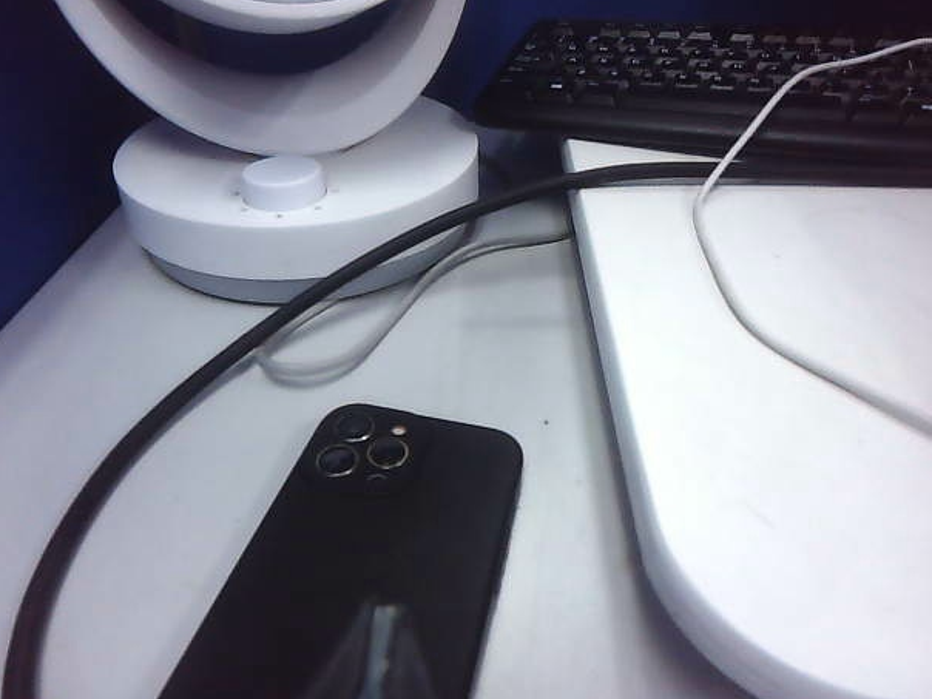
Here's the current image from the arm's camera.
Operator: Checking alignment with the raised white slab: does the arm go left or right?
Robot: Right.
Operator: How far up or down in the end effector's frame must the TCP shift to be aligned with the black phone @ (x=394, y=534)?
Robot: The up/down move of the end effector in its own frame that lines it up with the black phone @ (x=394, y=534) is 87 mm down.
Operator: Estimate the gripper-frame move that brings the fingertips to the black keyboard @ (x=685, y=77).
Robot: The move is 138 mm right, 13 mm up and 354 mm forward.
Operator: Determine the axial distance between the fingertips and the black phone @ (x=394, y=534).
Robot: Roughly 102 mm.
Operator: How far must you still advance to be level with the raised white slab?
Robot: 92 mm from the fingertips.
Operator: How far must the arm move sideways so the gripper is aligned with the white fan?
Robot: Close to 70 mm left.
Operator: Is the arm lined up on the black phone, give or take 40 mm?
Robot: No
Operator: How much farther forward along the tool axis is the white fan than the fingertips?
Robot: Close to 268 mm.
